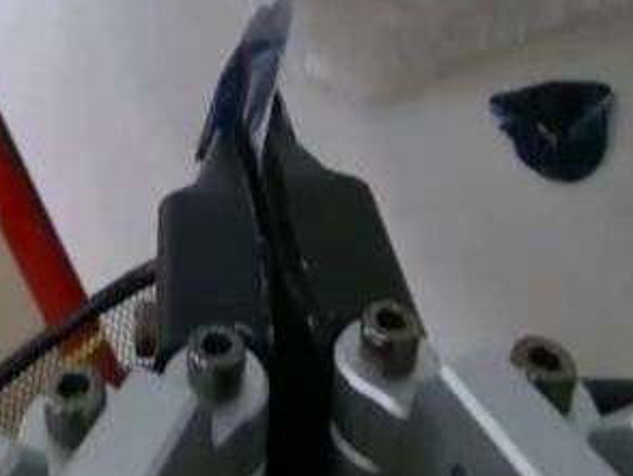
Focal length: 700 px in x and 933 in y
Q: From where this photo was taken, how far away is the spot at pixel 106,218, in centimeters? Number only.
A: 85.2
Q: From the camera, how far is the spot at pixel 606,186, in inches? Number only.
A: 16.4
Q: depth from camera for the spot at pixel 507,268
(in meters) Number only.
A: 0.486
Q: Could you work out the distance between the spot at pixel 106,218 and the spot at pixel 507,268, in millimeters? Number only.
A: 530
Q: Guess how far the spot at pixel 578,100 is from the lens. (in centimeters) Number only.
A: 40.3
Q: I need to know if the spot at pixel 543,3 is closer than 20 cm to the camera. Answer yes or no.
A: No
